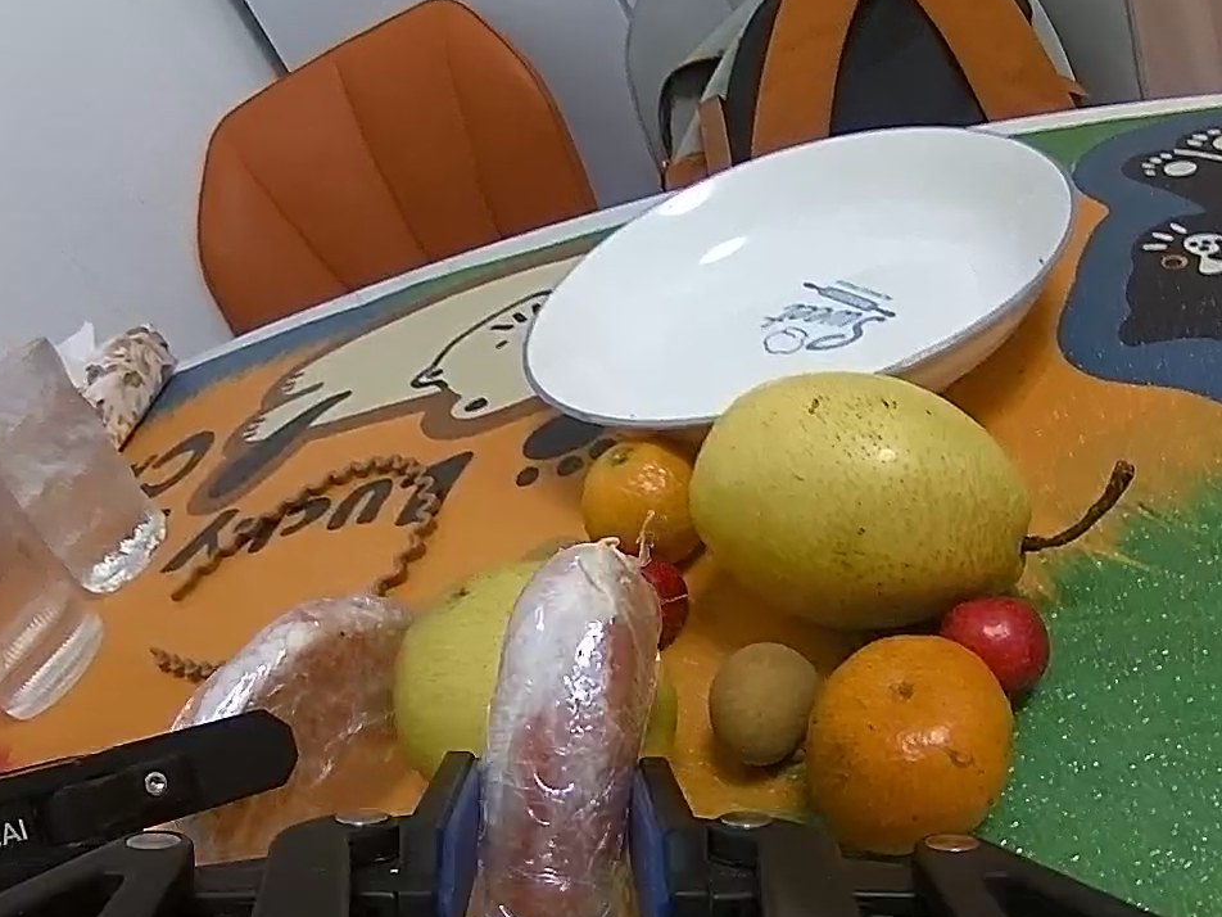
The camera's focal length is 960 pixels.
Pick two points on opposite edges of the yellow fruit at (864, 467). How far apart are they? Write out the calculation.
True span: about 5.8 cm
Edges: (839, 627), (879, 377)
Span in pixels = sqrt((879 - 839)^2 + (627 - 377)^2) = 253 px
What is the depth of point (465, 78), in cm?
102.9
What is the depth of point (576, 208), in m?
1.06
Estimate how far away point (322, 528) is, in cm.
41.4
